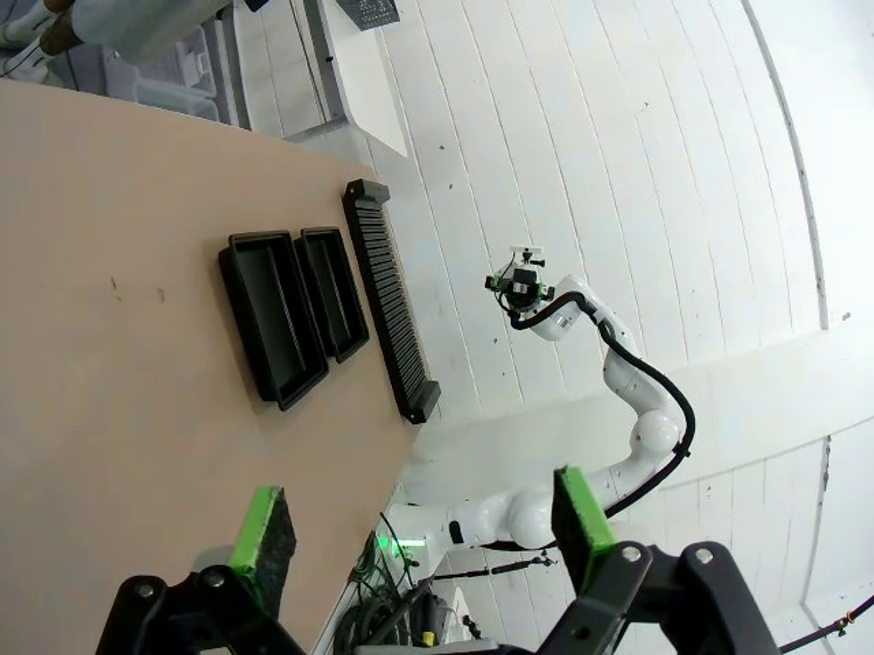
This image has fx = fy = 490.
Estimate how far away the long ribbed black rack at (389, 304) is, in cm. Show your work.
Physical size ≈ 47.5 cm
Edges: (360, 178), (424, 421)
Size in the image = sqrt((424 - 360)^2 + (421 - 178)^2) = 251 px
Depth = focal length * physical size / size in the image = 490 * 47.5 / 251 = 92.7 cm
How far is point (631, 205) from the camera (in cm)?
192.5
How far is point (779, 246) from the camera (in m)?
1.829
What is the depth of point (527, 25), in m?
1.826
